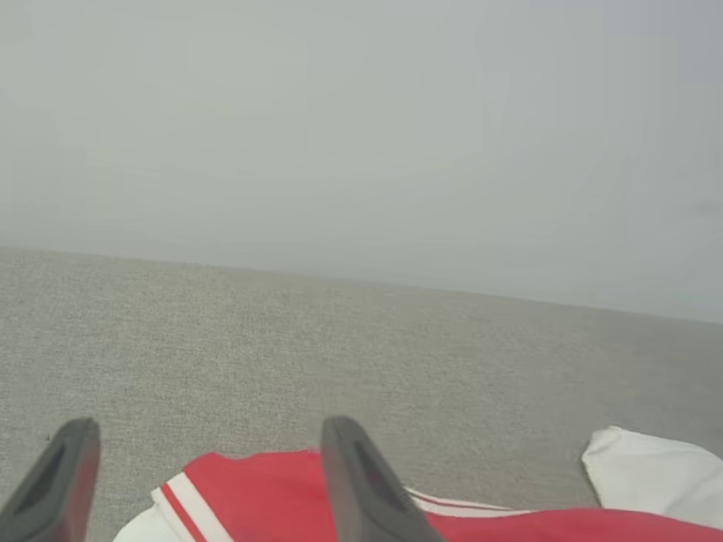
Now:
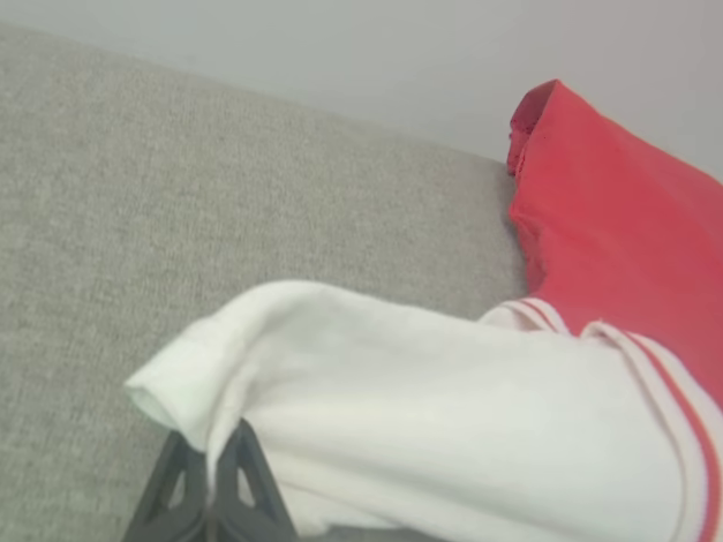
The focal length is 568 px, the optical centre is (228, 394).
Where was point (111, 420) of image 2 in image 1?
[24, 409]
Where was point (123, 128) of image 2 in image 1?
[45, 292]
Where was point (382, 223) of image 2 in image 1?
[184, 317]
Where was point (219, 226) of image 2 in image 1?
[89, 330]
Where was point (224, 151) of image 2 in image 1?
[100, 295]
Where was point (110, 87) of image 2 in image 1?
[40, 272]
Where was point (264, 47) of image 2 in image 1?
[158, 229]
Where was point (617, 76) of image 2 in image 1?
[392, 205]
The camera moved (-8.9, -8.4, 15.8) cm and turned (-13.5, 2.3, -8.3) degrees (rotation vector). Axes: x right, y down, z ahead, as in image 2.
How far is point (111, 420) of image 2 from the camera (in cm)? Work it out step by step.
In image 1: (24, 409)
Lens distortion: small
With the camera's turn undone = (24, 409) rotated by (13.5, -2.3, 8.3) degrees = (2, 240)
Disparity in y = 240 − 420 = -180 px
Pixels from centre = 240 − 394 = -154 px
Depth = (focal length × move down − pixels from centre × move ahead) / disparity = (568 × (-8.4) − (-154) × 15.8) / (-180) = (-4771.2 − (-2433.2)) / (-180) = -2338 / (-180) = 13.0 cm
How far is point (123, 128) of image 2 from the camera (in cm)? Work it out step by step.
In image 1: (45, 292)
Lens distortion: small
With the camera's turn undone = (45, 292) rotated by (13.5, -2.3, 8.3) degrees = (32, 112)
Disparity in x = 32 − 123 = -91 px
Pixels from centre = 32 − 228 = -196 px
Depth = (focal length × move right − pixels from centre × move ahead) / disparity = (568 × (-8.9) − (-196) × 15.8) / (-91) = (-5055.2 − (-3096.8)) / (-91) = -1958.4 / (-91) = 21.5 cm
